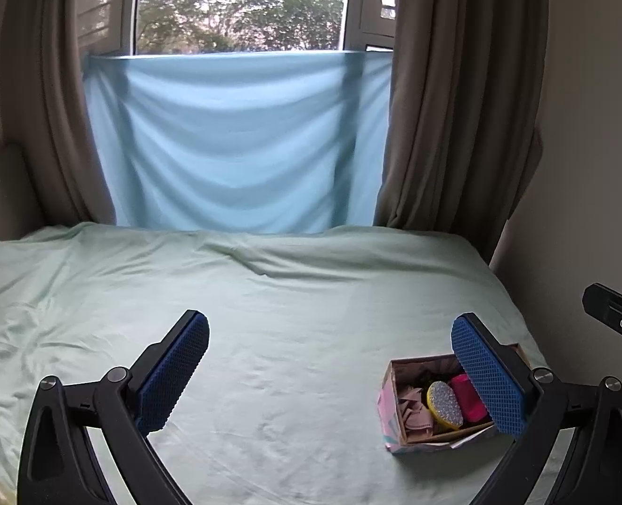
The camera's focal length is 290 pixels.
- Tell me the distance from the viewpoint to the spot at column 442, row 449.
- 0.409 m
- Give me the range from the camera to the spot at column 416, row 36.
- 0.604 m
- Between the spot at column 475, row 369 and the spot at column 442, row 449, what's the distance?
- 0.493 m
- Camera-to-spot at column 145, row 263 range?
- 0.780 m
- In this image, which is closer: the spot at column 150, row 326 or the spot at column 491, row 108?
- The spot at column 150, row 326
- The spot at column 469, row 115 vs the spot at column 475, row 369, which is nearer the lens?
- The spot at column 475, row 369
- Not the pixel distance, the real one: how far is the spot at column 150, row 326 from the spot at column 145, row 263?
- 0.249 m
